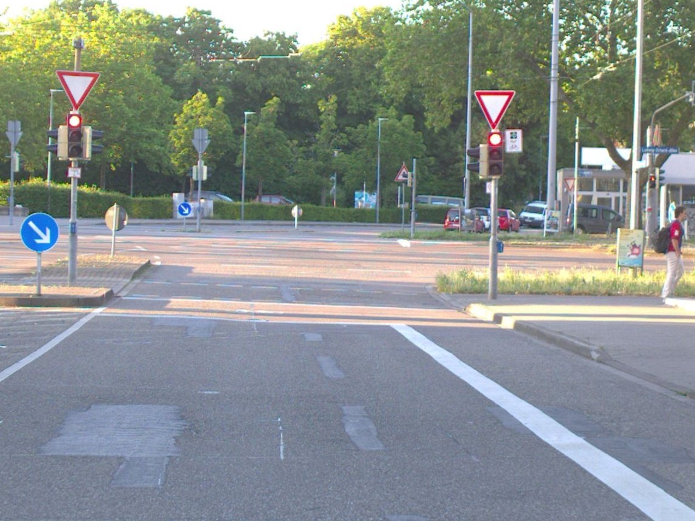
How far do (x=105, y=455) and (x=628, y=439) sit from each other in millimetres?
3610

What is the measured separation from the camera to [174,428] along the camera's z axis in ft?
47.8

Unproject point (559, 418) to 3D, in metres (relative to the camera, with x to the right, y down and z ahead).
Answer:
(1.57, 1.16, 15.37)

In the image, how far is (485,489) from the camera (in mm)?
11349

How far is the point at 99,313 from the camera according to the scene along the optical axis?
28.9 meters

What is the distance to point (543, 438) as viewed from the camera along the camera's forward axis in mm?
14039

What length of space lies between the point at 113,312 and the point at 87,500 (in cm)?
1840

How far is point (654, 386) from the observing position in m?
18.8

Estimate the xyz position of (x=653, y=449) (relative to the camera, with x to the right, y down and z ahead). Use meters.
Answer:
(1.97, 1.20, 13.40)

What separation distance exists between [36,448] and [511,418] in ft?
12.9

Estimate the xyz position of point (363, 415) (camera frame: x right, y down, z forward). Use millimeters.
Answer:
(123, 1156, 15593)

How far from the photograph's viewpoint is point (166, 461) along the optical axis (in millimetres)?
12414

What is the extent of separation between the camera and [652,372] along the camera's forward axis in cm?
2037

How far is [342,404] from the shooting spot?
53.8 ft

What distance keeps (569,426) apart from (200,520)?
5.33 metres

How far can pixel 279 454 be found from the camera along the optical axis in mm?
13062

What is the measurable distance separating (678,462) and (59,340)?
475 inches
